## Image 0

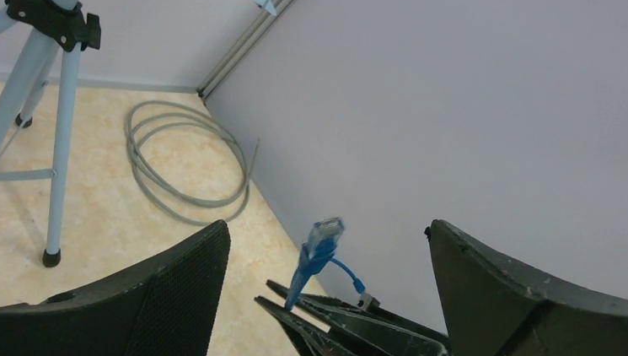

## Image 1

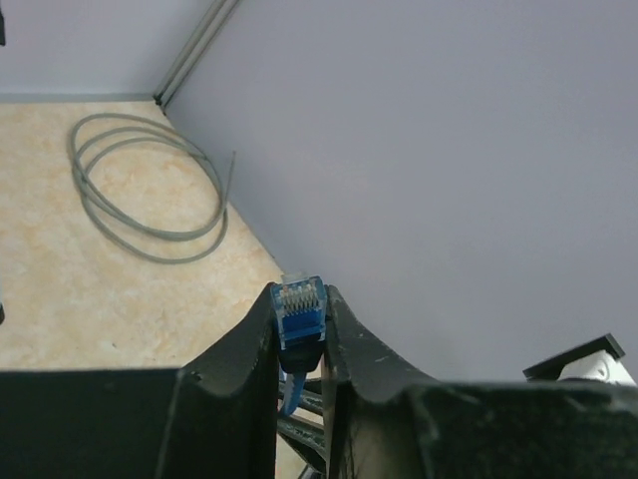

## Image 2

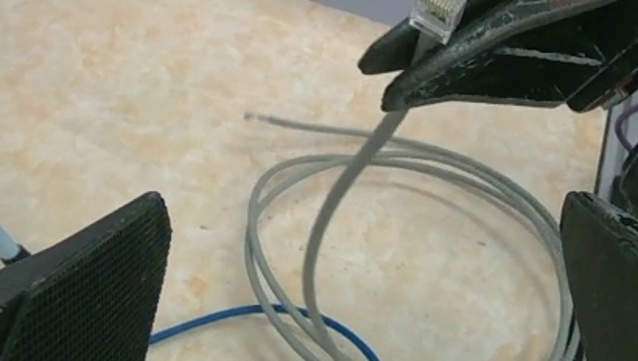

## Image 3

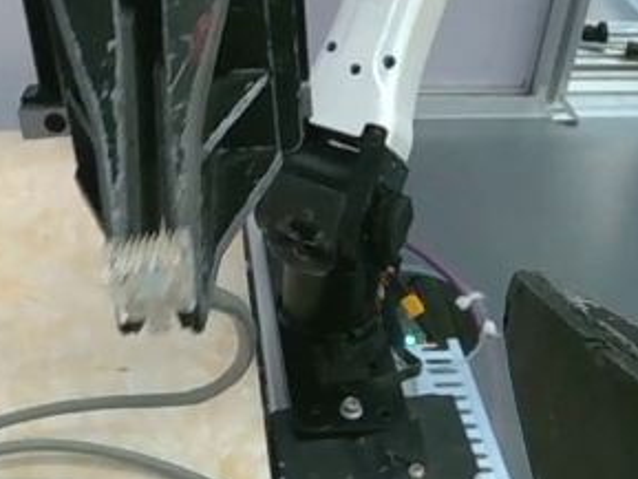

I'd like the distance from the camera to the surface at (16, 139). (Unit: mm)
788
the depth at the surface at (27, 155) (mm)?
769
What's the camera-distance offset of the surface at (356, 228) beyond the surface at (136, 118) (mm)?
337
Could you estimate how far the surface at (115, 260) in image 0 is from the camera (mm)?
558
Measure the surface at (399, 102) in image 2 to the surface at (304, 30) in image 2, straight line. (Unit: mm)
616
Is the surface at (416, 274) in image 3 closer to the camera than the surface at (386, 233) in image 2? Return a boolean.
false
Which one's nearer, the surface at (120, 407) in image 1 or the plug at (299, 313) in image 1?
surface at (120, 407) in image 1
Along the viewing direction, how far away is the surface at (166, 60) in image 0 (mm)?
821
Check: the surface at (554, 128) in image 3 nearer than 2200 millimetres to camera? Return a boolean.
true
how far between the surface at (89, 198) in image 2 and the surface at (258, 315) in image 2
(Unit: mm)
186
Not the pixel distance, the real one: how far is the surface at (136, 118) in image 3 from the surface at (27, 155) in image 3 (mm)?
613
